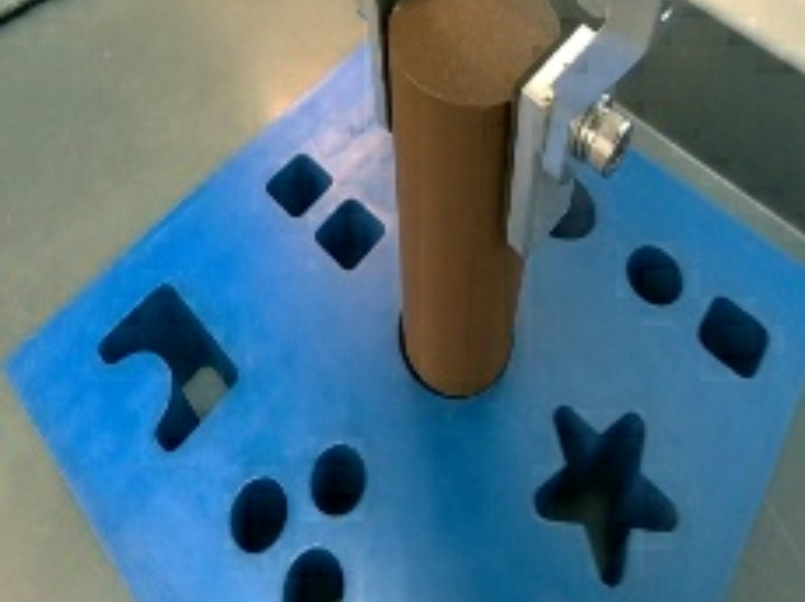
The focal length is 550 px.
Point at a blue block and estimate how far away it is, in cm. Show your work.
Pixel: (232, 407)
Endpoints: (71, 304), (739, 547)
Size in pixels = sqrt((739 - 71)**2 + (547 - 304)**2) = 711 px
Actual size ~ 24.9 cm
Distance from the camera = focal length * actual size / size in pixels = 550 * 24.9 / 711 = 19.3 cm
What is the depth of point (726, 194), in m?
0.306
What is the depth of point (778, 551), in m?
0.220
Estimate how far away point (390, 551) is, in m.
0.170
